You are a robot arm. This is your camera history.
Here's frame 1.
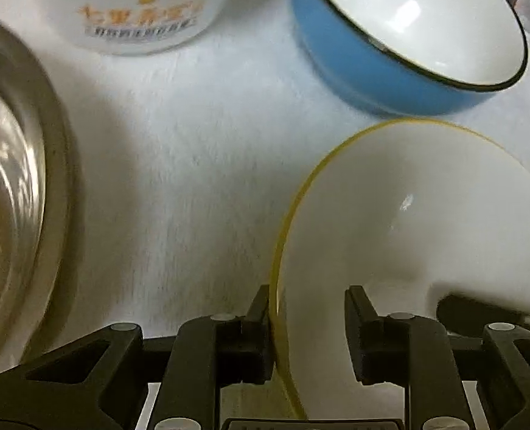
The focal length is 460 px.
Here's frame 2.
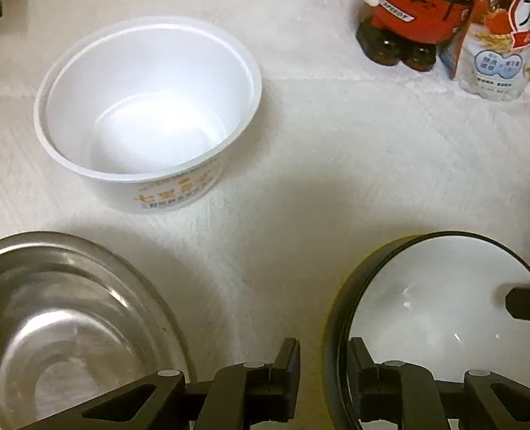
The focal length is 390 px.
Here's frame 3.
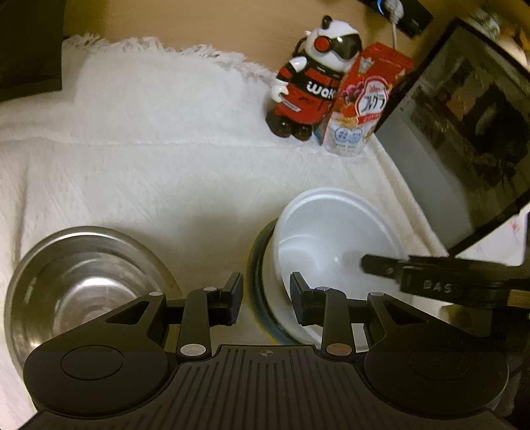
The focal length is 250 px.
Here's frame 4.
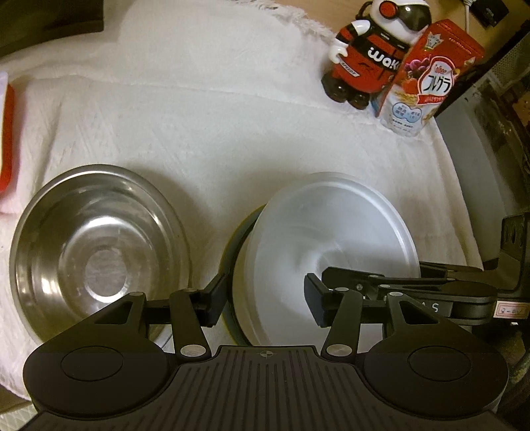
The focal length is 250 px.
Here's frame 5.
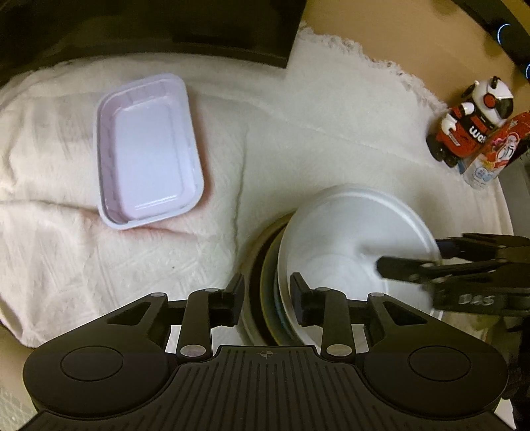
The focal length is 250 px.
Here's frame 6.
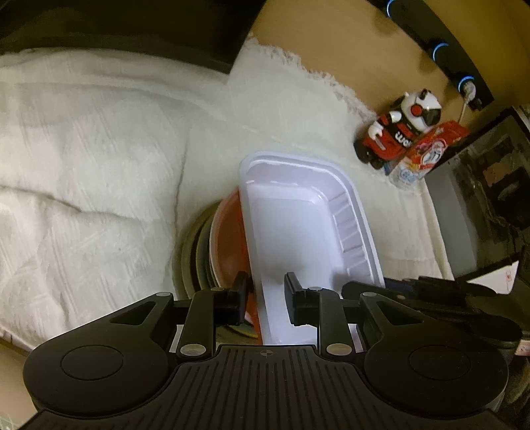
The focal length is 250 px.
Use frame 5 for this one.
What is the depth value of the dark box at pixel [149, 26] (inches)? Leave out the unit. 9.2
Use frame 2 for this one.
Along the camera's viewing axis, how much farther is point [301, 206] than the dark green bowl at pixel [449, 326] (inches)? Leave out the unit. 3.9
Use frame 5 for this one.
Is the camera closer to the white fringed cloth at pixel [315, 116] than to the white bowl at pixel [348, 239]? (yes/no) no
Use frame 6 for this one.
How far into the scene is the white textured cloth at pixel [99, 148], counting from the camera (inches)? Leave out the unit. 10.0
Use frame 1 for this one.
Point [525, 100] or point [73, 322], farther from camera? point [525, 100]
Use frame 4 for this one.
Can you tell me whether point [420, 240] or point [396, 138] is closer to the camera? point [420, 240]
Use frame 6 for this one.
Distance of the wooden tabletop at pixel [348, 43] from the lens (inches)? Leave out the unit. 15.4
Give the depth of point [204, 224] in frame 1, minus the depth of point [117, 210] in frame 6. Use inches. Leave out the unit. -2.3
